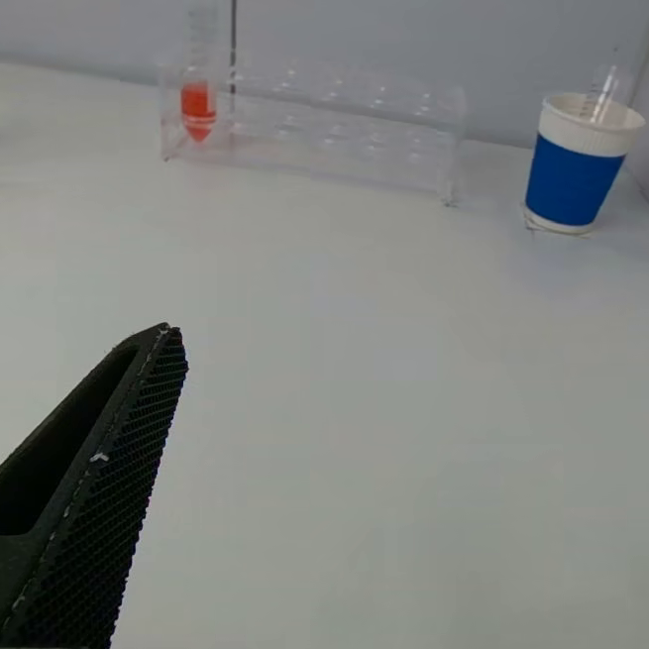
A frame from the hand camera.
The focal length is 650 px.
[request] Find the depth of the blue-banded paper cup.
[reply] Estimated at 463mm.
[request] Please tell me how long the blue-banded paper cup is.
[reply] It's about 100mm long.
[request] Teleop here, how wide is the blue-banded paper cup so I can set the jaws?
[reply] My estimate is 64mm.
